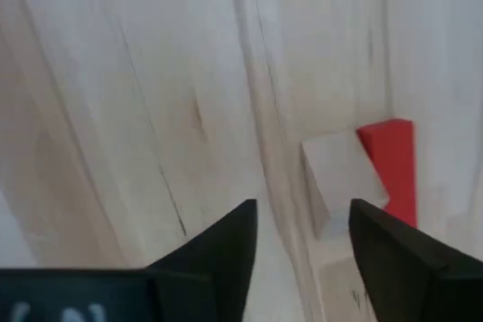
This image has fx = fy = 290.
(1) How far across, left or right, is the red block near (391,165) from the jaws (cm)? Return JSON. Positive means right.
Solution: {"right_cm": 4.4}
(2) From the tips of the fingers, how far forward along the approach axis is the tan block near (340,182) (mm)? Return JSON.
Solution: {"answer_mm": 29}
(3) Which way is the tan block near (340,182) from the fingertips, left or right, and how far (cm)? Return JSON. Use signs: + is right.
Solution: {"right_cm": 1.9}
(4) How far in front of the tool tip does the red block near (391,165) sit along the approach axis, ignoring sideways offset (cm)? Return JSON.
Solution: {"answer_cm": 3.5}
